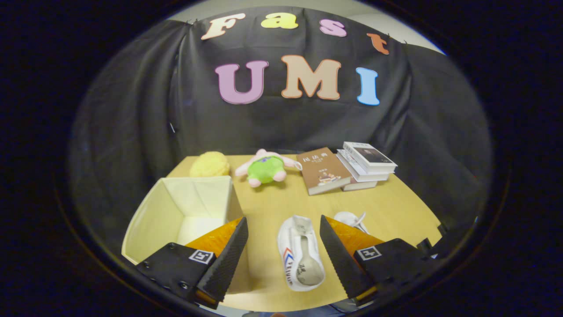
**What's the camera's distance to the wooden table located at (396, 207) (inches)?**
about 15.8 in

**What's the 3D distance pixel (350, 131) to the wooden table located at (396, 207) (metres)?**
about 0.657 m

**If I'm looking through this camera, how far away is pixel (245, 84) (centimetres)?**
about 71.4 cm

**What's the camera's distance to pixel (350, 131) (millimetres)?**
about 887 mm

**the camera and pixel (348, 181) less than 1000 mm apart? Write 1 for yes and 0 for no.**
1

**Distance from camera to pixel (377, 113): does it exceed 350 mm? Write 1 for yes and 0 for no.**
1

